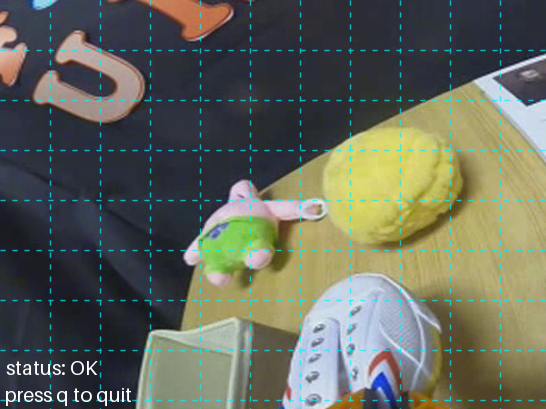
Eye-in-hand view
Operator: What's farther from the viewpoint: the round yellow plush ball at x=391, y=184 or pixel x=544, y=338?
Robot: The round yellow plush ball at x=391, y=184.
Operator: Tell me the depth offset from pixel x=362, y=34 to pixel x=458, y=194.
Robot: Approximately -20.2 centimetres.
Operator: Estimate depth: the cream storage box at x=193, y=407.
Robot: Approximately 37.8 centimetres.
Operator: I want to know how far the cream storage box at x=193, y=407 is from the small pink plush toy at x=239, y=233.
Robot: Approximately 28.3 centimetres.
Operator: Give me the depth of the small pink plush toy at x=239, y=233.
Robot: Approximately 55.9 centimetres.
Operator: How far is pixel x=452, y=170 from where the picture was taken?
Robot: Approximately 33.2 centimetres.
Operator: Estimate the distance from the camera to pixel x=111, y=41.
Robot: Approximately 60.7 centimetres.
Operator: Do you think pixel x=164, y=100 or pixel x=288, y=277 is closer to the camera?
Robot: Pixel x=288, y=277.
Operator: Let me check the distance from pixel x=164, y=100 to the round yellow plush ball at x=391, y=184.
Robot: Approximately 55.7 centimetres.
